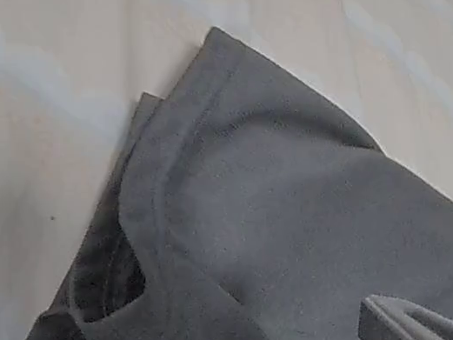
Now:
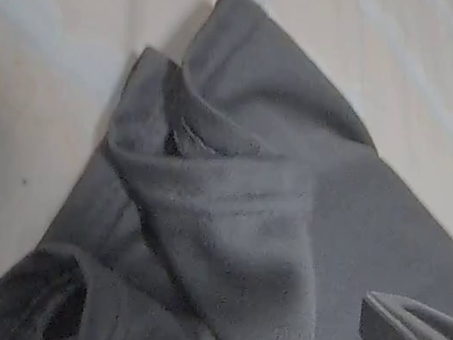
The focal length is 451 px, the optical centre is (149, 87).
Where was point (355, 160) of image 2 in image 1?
[360, 164]
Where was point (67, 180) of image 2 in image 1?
[89, 214]
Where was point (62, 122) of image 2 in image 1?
[79, 165]
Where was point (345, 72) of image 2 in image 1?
[343, 85]
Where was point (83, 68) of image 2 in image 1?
[92, 118]
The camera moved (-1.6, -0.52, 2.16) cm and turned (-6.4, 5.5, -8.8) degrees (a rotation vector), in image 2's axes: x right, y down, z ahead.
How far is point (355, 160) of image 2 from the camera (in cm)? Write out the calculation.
Match in image 1: (360, 164)
Lens distortion: too large to triangulate
Depth by eye ≈ 17.4 cm
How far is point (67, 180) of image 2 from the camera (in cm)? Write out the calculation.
Match in image 1: (89, 214)
Lens distortion: small
Without the rotation = (89, 214) rotated by (6.4, -5.5, 8.8) degrees = (31, 149)
Shift in x = 31 - 67 = -36 px
Pixels from centre = 31 - 149 = -118 px
Depth = (focal length · move right - pixels from centre · move ahead) / shift = (451 · (-1.6) - (-118) · 2.16) / (-36) = (-721.6 - (-254.88)) / (-36) = -466.72 / (-36) = 13.0 cm
